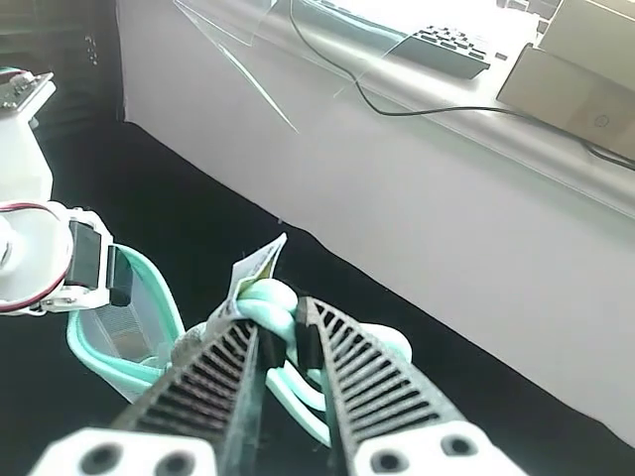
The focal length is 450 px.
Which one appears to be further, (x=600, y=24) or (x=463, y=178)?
(x=463, y=178)

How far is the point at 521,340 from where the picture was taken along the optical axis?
54.2cm

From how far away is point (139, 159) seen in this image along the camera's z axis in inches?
32.93

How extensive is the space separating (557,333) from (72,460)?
1.757 feet

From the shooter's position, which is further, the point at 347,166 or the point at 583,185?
the point at 347,166

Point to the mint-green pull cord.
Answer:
(266, 298)

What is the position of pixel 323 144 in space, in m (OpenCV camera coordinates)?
(-0.009, -0.130, 0.615)

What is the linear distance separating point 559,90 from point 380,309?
36.7cm

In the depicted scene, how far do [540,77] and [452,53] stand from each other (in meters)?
0.114

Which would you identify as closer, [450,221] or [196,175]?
[450,221]

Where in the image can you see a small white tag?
(256, 262)

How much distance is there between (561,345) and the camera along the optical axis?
1.685 ft

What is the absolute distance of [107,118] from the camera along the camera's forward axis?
35.15 inches

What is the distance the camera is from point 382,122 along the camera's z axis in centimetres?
54.3

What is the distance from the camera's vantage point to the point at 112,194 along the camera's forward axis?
0.734 metres

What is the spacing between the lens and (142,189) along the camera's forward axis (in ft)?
2.501

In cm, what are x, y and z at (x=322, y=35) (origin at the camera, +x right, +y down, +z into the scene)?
(-0.9, -23.5, 51.9)

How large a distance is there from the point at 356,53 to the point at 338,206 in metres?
0.214

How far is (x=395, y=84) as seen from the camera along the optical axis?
0.483 m
